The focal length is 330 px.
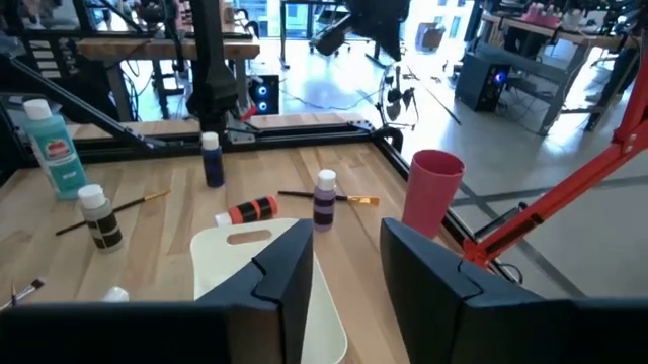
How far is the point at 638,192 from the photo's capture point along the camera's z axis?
2254 mm

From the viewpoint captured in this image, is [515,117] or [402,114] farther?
[515,117]

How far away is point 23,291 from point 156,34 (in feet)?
4.85

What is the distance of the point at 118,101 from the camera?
1.58 m

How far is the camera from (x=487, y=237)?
1.249 ft

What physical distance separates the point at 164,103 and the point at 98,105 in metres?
1.13

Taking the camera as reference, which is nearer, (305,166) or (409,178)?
(409,178)

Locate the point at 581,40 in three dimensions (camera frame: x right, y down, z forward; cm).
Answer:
(201.7, -107.1, 253.3)

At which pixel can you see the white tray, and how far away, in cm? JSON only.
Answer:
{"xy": [219, 265], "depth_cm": 42.7}

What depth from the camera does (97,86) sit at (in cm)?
157.5

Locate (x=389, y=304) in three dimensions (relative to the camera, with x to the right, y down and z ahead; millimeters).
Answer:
(86, 163, 423)

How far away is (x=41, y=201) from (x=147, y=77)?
2.54 meters

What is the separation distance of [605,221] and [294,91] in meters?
2.81

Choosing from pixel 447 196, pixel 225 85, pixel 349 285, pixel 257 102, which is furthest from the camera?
pixel 257 102

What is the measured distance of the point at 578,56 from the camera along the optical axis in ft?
8.55

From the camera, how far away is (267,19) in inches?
183.96

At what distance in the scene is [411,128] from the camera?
116.50 inches

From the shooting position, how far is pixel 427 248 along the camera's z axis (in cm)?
8.3
